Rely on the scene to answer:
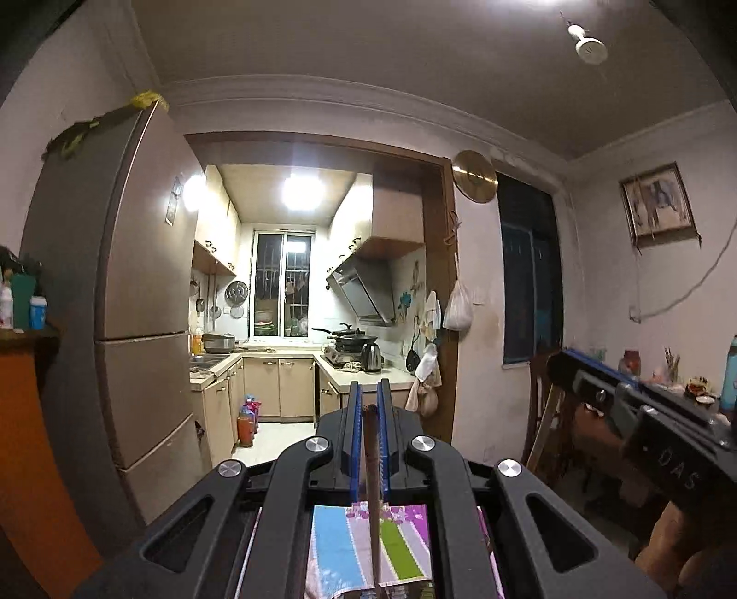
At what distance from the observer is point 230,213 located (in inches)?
97.81

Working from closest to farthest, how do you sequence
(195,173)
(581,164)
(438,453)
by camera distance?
(438,453) → (195,173) → (581,164)

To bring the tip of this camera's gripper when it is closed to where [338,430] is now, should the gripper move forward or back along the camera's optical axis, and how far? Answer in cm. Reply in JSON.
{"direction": "back", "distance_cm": 3.6}

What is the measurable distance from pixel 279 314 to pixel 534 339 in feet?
9.320

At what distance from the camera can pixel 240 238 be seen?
3.148 meters

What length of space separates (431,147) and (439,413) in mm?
1584

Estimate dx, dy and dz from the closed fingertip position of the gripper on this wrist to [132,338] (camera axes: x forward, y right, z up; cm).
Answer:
(46.0, -65.8, -3.4)

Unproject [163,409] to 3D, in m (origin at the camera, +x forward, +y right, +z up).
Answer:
(0.743, -0.694, -0.327)

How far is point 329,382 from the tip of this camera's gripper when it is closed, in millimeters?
1884

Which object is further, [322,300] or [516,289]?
[322,300]

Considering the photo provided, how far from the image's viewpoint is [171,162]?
680 millimetres

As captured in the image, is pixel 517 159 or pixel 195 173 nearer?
pixel 195 173

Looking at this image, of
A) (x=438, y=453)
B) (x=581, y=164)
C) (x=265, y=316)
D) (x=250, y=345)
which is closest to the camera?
(x=438, y=453)

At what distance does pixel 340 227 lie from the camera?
8.556 feet

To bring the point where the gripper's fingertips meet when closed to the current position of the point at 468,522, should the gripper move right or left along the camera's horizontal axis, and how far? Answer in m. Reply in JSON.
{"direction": "right", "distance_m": 0.024}

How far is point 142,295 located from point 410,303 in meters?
1.696

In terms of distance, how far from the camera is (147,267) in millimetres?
660

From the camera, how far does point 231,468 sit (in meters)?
0.070

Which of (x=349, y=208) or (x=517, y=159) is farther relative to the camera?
(x=349, y=208)

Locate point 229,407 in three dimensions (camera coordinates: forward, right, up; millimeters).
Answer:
(1981, -1100, -741)

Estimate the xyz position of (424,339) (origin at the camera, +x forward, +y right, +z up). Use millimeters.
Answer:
(1718, 354, -156)

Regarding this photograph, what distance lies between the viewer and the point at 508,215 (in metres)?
1.735

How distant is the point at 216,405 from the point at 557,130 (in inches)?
122.78

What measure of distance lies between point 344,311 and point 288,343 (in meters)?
0.784

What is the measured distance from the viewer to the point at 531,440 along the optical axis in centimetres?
159.4

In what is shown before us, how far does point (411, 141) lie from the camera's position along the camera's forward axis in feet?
4.721

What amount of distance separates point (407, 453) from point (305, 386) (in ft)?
9.864
